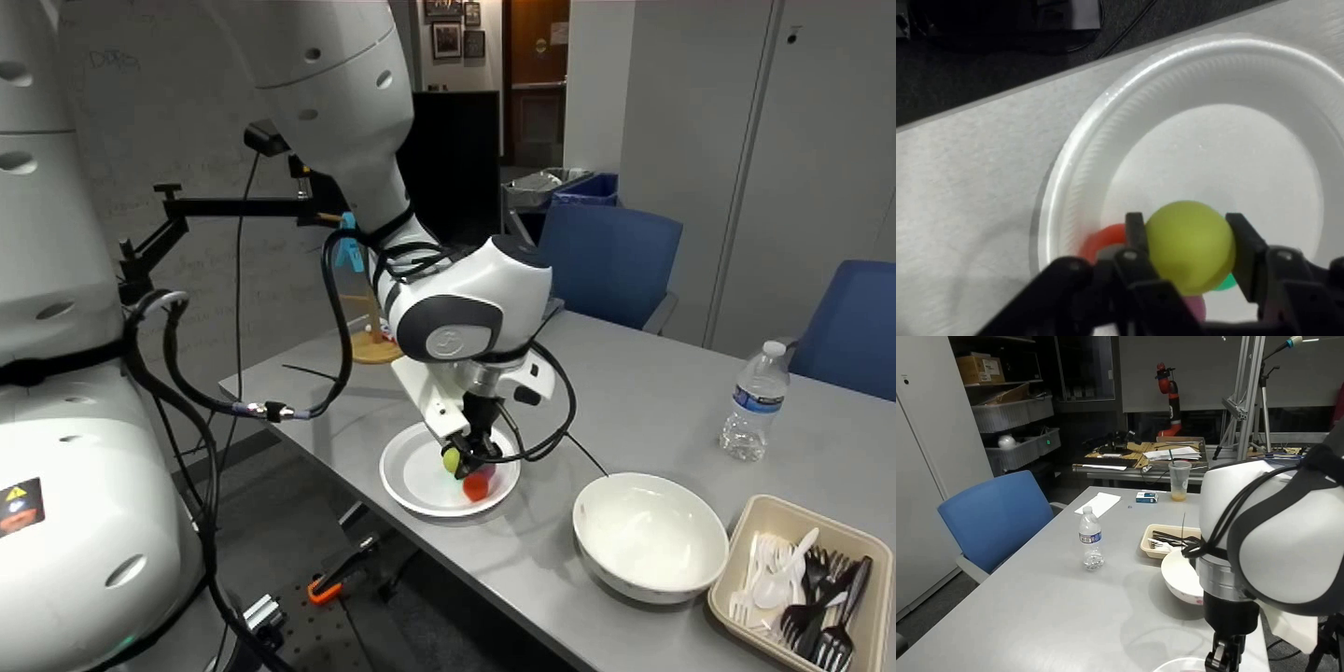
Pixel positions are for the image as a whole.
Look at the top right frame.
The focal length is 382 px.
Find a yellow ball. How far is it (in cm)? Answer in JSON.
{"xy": [1191, 247], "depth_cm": 14.8}
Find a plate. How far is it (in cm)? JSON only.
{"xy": [1219, 151], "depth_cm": 23.6}
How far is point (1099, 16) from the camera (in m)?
0.892
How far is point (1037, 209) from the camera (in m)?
0.221
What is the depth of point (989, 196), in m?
0.214
